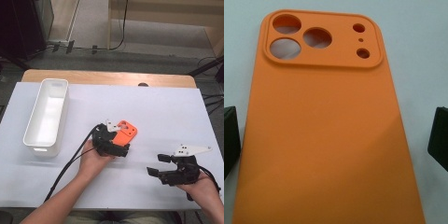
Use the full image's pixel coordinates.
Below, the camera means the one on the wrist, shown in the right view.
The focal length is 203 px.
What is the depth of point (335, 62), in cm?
10.9
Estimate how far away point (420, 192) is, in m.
0.10
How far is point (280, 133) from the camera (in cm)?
9.1
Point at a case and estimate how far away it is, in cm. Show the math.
Pixel: (325, 140)
Opposite edges: (247, 116), (400, 116)
Size in pixels = 400 − 247 = 153 px
Real size ≈ 7.4 cm
Distance from the camera = focal length × real size / size in pixels = 203 × 7.4 / 153 = 9.8 cm
